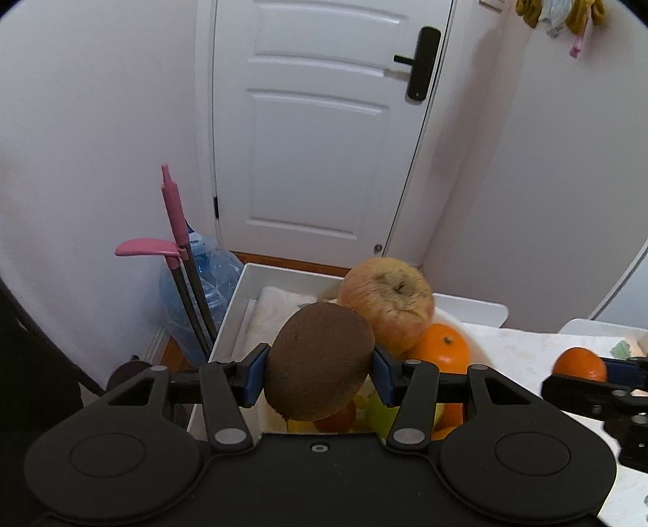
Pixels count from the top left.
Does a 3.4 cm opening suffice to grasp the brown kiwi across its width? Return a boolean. False
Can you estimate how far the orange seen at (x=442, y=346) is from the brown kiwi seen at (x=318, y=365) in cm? Roughly 12.9 cm.
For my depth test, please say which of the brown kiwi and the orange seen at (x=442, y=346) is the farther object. The orange.
